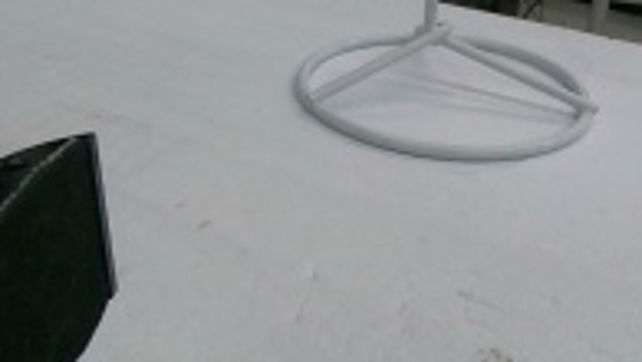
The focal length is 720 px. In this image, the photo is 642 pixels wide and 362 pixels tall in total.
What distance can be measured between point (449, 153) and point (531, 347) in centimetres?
10.1

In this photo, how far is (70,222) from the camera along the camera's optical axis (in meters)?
0.085

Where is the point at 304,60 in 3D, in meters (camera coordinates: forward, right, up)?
(0.347, -0.008, 0.059)

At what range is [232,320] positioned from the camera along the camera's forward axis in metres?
0.196

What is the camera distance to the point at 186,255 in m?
0.220

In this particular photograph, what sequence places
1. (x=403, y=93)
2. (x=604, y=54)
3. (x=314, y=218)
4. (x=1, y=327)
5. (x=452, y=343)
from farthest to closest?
1. (x=604, y=54)
2. (x=403, y=93)
3. (x=314, y=218)
4. (x=452, y=343)
5. (x=1, y=327)

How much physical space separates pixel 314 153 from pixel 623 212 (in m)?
0.115

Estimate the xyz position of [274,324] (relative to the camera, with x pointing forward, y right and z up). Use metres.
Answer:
(0.196, -0.012, -0.038)

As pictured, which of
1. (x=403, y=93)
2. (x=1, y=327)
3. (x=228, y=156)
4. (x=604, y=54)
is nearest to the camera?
(x=1, y=327)

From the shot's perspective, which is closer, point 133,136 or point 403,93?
point 133,136

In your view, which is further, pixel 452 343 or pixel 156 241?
pixel 156 241

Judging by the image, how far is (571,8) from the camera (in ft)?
8.411

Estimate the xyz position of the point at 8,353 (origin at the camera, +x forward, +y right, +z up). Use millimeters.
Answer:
(73, -31, -17)

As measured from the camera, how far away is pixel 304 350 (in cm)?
18.7

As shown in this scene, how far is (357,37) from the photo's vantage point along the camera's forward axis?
39.3 cm

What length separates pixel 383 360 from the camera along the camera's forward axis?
0.185 meters

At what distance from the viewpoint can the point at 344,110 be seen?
31.0 centimetres

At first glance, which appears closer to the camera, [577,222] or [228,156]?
[577,222]

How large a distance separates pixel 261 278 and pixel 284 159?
7.0cm

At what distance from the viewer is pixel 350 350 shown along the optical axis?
0.616 feet

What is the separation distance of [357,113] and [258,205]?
81mm

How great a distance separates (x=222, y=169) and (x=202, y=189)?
0.049 feet

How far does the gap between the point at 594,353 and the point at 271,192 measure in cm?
11.7
